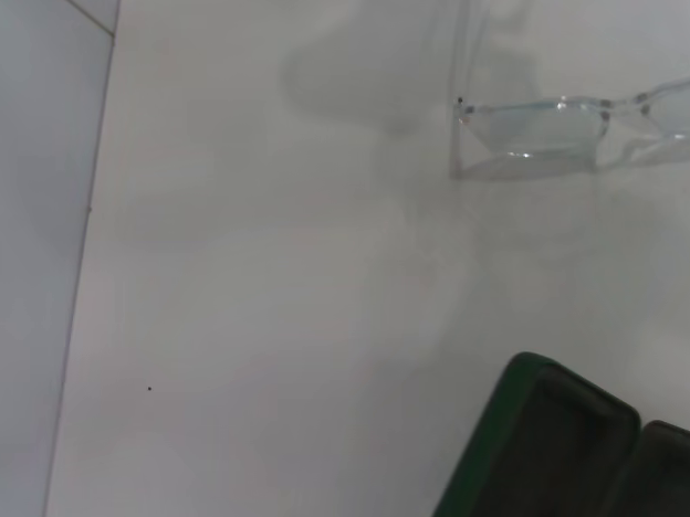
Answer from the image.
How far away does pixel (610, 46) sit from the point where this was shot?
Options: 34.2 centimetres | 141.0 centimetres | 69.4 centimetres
34.2 centimetres

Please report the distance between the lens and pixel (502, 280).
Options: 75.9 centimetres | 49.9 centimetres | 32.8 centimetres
32.8 centimetres

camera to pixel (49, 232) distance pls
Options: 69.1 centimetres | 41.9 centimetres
41.9 centimetres

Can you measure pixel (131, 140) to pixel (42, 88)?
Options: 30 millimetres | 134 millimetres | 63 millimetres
63 millimetres

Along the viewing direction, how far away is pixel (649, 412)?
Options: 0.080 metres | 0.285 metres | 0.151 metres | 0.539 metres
0.285 metres

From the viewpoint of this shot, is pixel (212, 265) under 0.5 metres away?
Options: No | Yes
Yes

